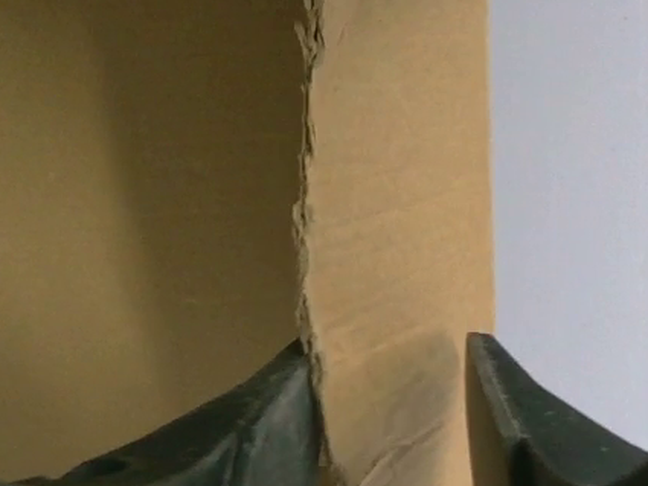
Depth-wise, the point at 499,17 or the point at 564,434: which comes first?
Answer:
The point at 564,434
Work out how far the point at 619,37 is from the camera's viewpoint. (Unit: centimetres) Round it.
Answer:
Approximately 43 cm
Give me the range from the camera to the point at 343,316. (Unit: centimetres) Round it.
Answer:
Approximately 13 cm
